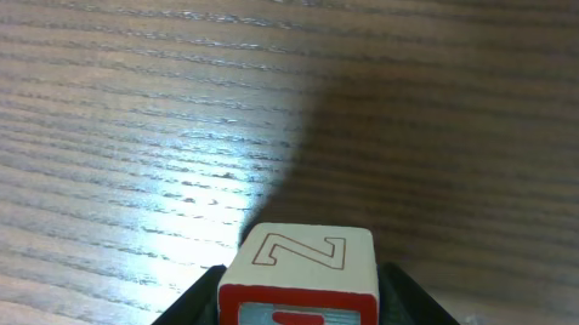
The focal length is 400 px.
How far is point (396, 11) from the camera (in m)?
0.089
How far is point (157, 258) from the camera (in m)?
0.109
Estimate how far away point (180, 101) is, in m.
0.100
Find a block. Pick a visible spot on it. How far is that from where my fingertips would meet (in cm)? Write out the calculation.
Where the fingertips would meet: at (297, 295), depth: about 9.5 cm
Block: at (297, 286), depth: about 7.3 cm
Ahead = object depth - fingertip depth = 7.3 - 9.5 = -2.2 cm
Right of the fingertips: about 0.0 cm
Down from the fingertips: about -1.0 cm
Straight-line distance = sqrt(ahead^2 + right^2 + down^2) = sqrt((-2.2)^2 + 0.0^2 + (-1.0)^2) = 2.4 cm
